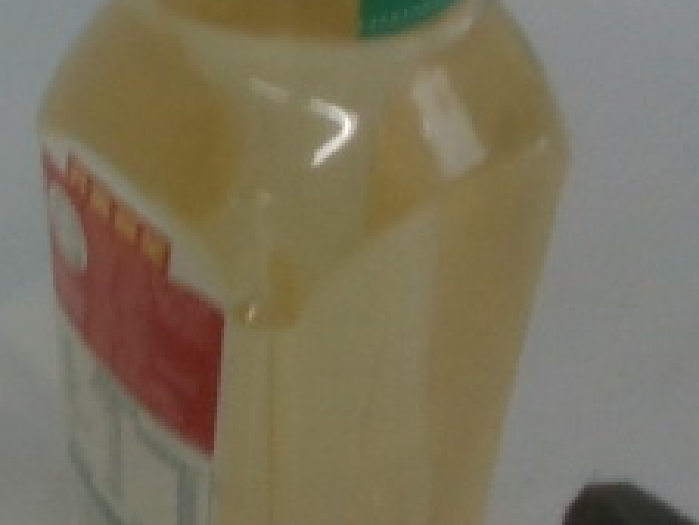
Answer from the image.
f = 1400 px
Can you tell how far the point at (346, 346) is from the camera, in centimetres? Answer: approx. 18 cm
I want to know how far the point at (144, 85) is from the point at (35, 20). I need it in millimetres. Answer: approx. 271 mm
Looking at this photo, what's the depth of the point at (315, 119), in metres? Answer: approx. 0.17 m
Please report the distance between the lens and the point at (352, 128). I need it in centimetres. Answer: approx. 17 cm
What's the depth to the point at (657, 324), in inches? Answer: approx. 14 in
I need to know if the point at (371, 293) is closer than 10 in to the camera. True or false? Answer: true
